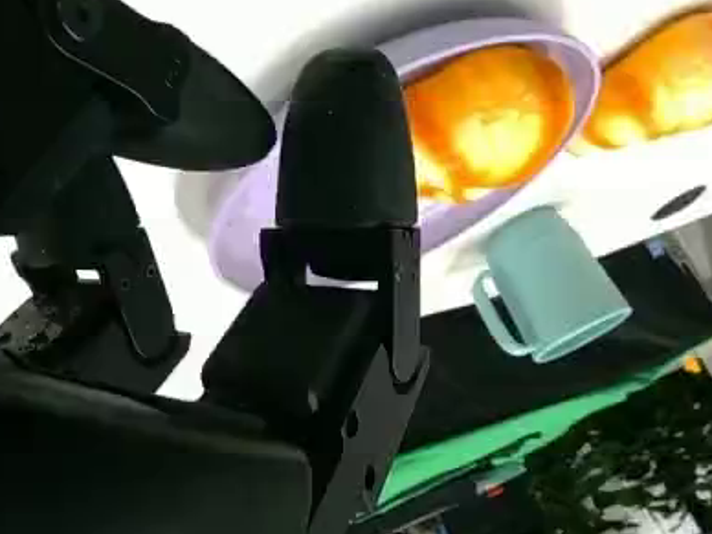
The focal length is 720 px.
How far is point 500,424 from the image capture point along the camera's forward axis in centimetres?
99.3

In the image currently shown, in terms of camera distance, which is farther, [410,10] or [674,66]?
[674,66]

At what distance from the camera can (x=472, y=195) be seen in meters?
0.33

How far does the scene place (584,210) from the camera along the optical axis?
595 mm

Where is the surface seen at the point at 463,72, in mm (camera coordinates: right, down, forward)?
(42, -77, 290)

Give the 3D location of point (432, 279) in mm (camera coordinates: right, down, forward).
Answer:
(60, 11, 574)

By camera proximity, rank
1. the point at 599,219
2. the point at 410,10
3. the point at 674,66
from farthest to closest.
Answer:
the point at 599,219, the point at 674,66, the point at 410,10

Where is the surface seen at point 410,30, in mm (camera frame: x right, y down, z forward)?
(21, -92, 281)

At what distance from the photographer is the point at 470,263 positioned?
0.58 m

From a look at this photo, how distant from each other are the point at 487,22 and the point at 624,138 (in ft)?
0.49

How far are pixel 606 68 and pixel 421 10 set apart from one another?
15.5cm

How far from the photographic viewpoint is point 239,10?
0.23 m

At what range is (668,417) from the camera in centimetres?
380.3

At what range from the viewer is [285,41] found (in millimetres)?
253

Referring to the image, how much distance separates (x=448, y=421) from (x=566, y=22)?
27.62 inches

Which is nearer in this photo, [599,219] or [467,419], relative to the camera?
[599,219]

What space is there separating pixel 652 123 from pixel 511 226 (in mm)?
170

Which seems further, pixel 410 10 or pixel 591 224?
pixel 591 224

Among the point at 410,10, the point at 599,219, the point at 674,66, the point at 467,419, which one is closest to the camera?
the point at 410,10

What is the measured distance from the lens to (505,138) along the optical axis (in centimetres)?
29.7

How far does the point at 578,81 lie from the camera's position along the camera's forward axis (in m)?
0.33

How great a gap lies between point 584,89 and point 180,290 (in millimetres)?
224

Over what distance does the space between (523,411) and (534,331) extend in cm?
53.0
